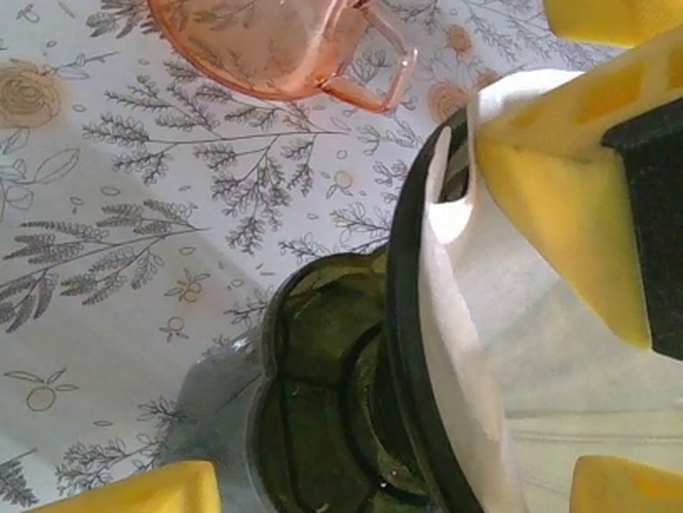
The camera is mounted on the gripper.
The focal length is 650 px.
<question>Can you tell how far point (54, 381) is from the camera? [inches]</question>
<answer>8.9 in</answer>
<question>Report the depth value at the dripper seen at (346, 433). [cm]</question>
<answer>15.6 cm</answer>
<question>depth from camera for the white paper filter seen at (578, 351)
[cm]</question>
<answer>15.3 cm</answer>
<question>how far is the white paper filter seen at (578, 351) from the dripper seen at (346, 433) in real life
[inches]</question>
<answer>2.3 in</answer>
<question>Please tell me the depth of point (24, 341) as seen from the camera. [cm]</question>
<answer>22.6 cm</answer>
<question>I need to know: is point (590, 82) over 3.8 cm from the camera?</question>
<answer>yes</answer>
